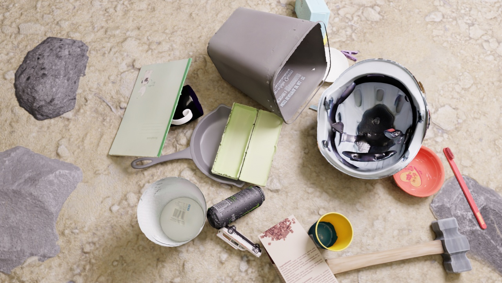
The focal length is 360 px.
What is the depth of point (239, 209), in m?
0.785
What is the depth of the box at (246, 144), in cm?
86.4
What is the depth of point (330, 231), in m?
0.748
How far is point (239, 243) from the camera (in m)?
0.795
